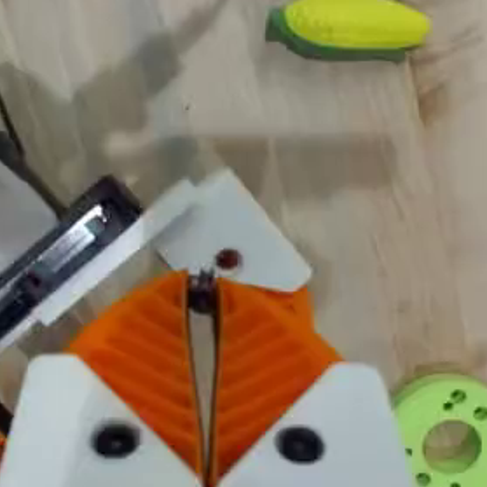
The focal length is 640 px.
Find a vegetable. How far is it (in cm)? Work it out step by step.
Location: (348, 23)
Endpoints: (266, 24), (430, 28)
Apparent span = sqrt((430 - 266)**2 + (28 - 24)**2) = 164 px
Physical span ~ 9.4 cm
Distance = focal length * physical span / apparent span = 640 * 9.4 / 164 = 36.7 cm
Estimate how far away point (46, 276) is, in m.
0.22
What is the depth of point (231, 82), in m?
0.39
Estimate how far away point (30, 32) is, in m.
0.39
